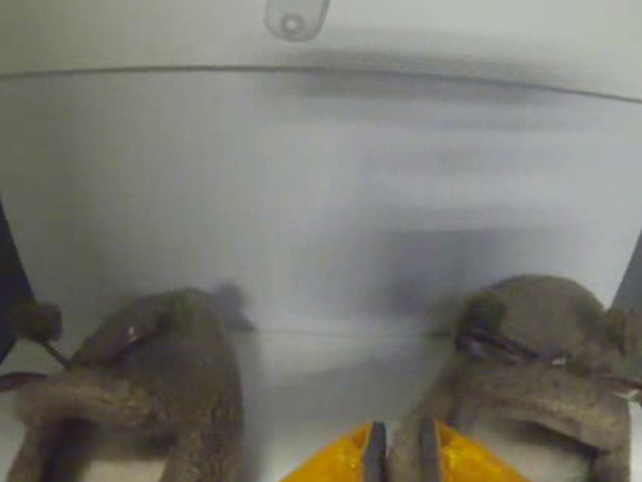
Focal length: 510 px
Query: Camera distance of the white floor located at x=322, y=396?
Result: About 234 mm.
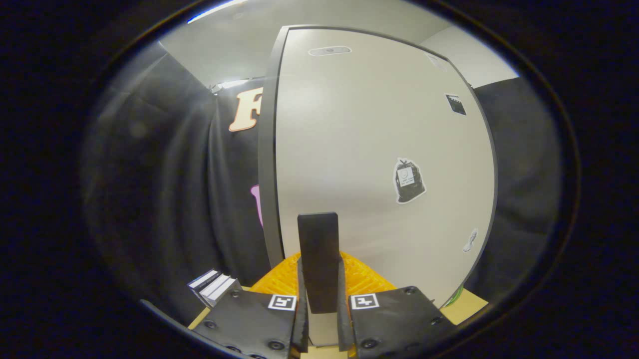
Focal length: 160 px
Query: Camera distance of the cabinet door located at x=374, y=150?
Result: About 155 mm.
